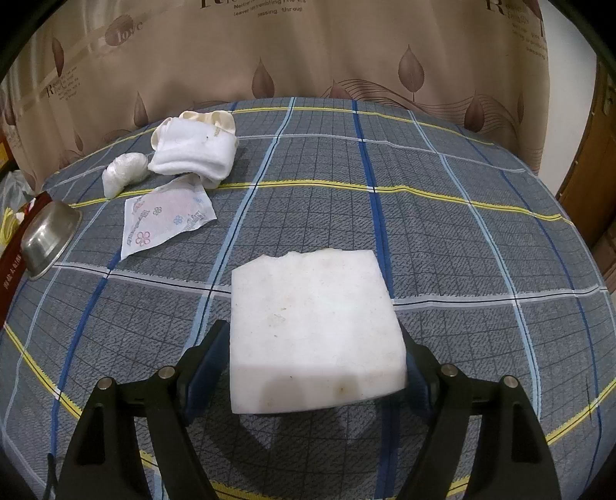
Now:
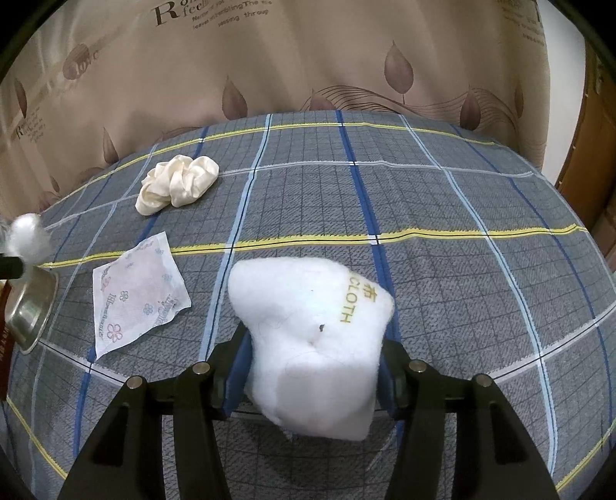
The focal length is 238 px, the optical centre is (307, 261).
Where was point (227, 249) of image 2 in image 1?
[252, 186]
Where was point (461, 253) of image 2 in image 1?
[444, 209]
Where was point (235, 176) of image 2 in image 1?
[261, 139]
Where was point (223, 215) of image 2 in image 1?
[249, 165]
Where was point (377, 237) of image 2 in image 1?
[375, 188]
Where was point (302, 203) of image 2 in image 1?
[317, 161]
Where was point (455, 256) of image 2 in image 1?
[438, 210]
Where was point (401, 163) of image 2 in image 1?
[402, 145]
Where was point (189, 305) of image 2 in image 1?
[215, 219]
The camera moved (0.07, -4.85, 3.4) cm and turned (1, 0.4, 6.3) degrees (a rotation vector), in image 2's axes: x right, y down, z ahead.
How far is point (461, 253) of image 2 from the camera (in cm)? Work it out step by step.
Match in image 1: (444, 209)
Lens distortion: too large to triangulate
Depth ≈ 14.5 cm
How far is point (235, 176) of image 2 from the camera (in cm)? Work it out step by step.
Match in image 1: (261, 139)
Lens distortion: too large to triangulate
Depth ≈ 22.8 cm
